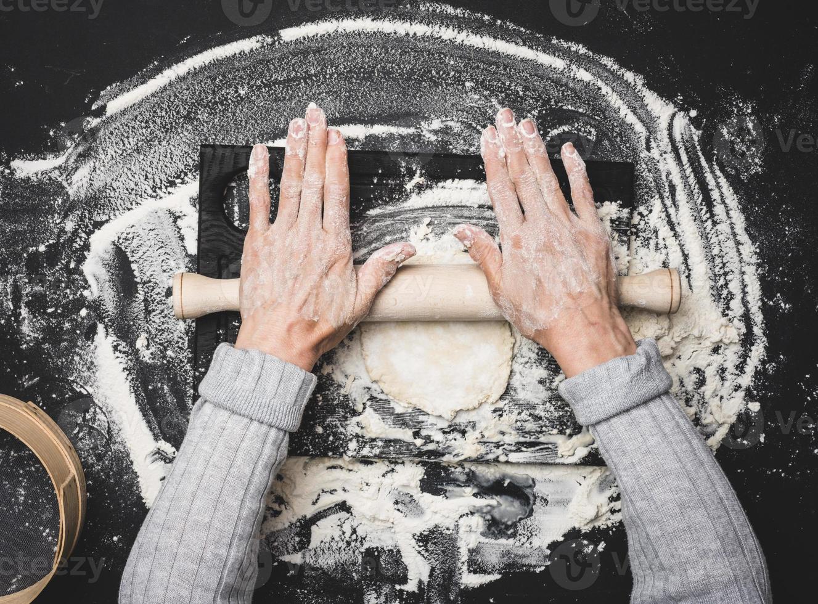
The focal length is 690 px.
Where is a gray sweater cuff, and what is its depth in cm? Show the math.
Position in the image: (257, 386)
Edge pixels: (208, 370), (306, 403)
Apparent size = √((306 - 208)² + (403 - 370)²) = 103 px
True size ≈ 7.6 cm
Distance = focal length · true size / apparent size = 690 · 7.6 / 103 = 50.9 cm
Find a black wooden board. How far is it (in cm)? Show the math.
Position in the image: (393, 220)
Edge pixels: (200, 177), (600, 461)
Apparent size = √((600 - 200)² + (461 - 177)²) = 491 px
True size ≈ 41.4 cm
Distance = focal length · true size / apparent size = 690 · 41.4 / 491 = 58.2 cm
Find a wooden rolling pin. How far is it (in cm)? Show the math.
Position in the image: (431, 293)
Edge pixels: (173, 297), (680, 293)
Apparent size = √((680 - 173)² + (297 - 293)²) = 507 px
True size ≈ 40.0 cm
Distance = focal length · true size / apparent size = 690 · 40.0 / 507 = 54.4 cm
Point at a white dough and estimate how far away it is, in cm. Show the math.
Position in the image: (439, 362)
Edge pixels: (364, 359), (510, 367)
Apparent size = √((510 - 364)² + (367 - 359)²) = 146 px
True size ≈ 12.2 cm
Distance = focal length · true size / apparent size = 690 · 12.2 / 146 = 57.7 cm
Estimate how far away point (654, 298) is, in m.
0.548
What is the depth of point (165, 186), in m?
0.613
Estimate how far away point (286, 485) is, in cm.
60.4
